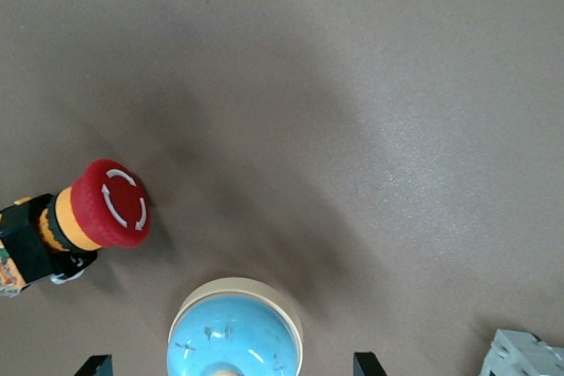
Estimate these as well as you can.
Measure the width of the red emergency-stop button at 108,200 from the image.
roughly 3.5 centimeters
